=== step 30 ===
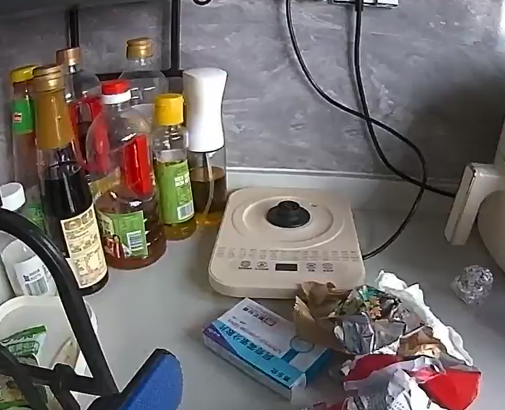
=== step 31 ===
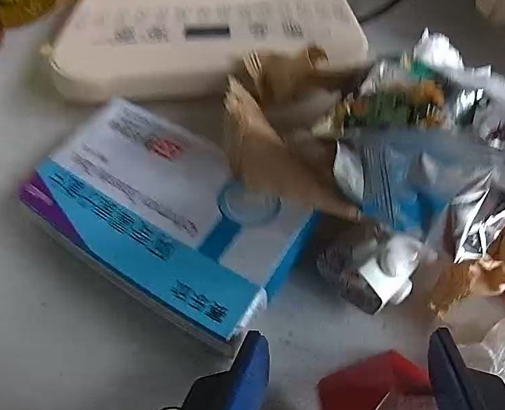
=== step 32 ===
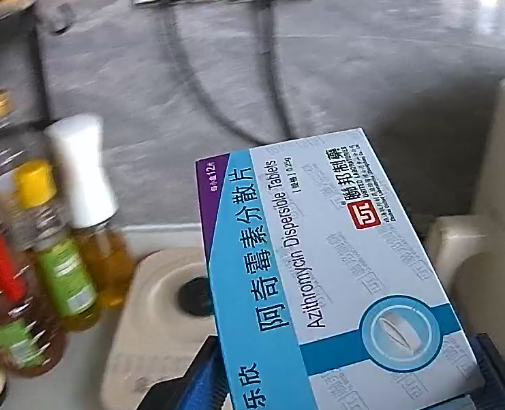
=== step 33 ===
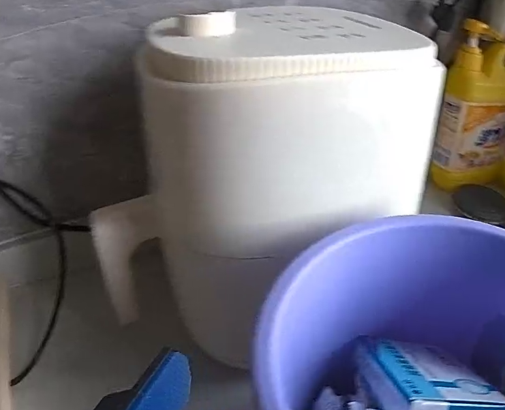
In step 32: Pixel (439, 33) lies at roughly 36.6 cm from the camera.
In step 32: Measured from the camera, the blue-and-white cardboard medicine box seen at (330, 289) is 10.7 cm away.
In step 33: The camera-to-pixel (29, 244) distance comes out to 42.5 cm.
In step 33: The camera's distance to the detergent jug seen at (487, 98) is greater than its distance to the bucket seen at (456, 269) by 22.5 cm.
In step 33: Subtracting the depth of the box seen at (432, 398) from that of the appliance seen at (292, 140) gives 5.0 cm.
